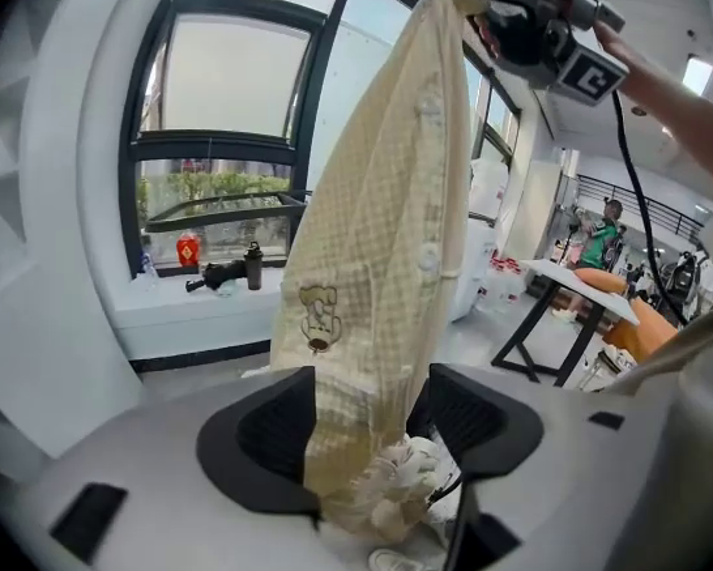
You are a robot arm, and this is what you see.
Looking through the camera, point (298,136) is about 86.4 centimetres away.
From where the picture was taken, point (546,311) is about 197.4 centimetres away.
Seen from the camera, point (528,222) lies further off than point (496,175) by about 74.7 centimetres.
